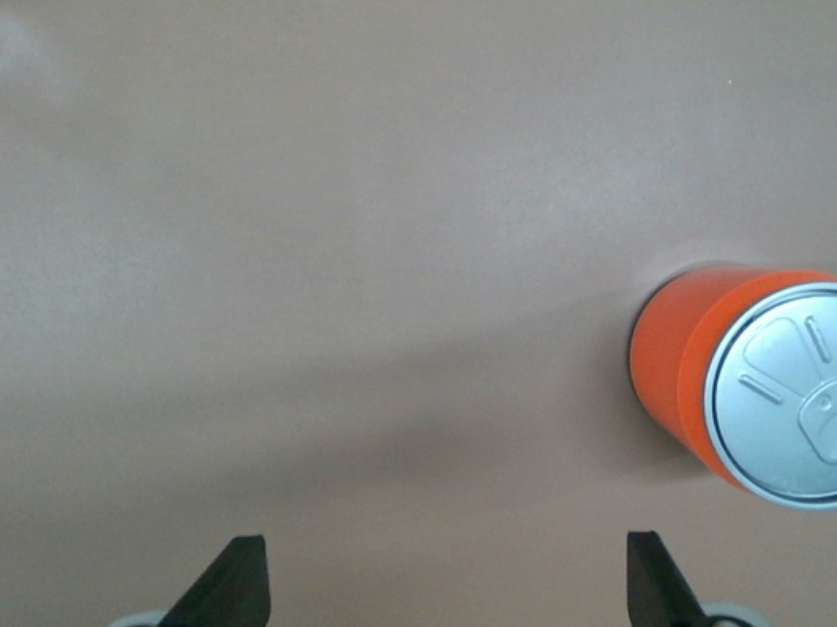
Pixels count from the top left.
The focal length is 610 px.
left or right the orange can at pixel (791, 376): Right
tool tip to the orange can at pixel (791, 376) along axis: 261 millimetres
